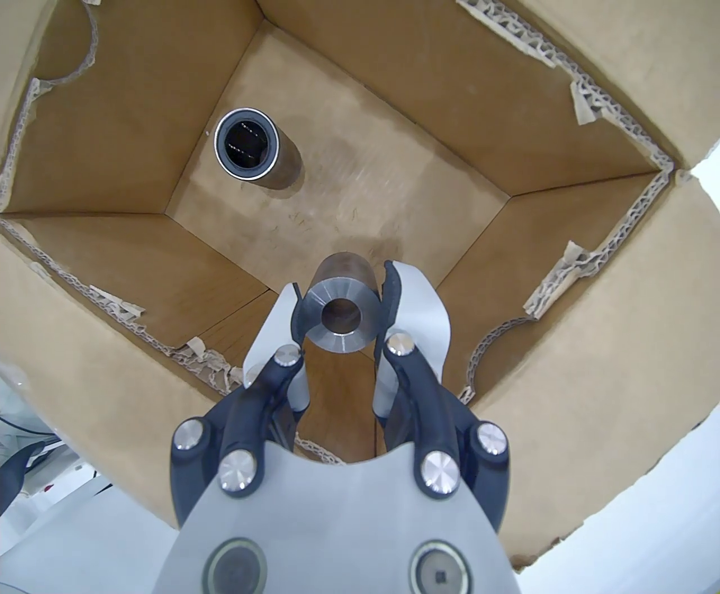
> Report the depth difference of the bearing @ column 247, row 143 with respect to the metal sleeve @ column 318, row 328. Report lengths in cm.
10cm
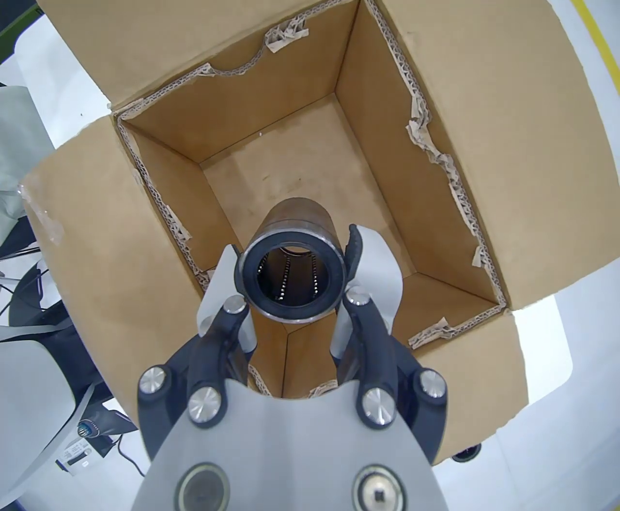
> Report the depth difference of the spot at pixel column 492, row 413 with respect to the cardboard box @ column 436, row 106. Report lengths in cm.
4cm
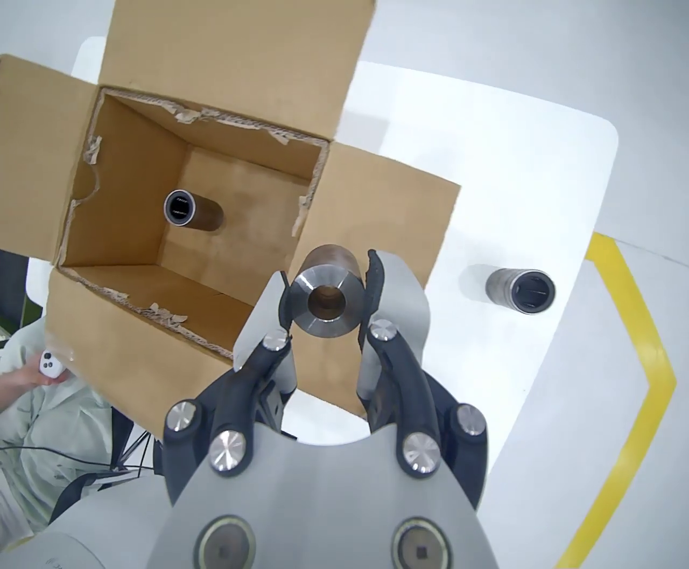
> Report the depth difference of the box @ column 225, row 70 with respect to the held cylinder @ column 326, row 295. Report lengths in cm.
11cm
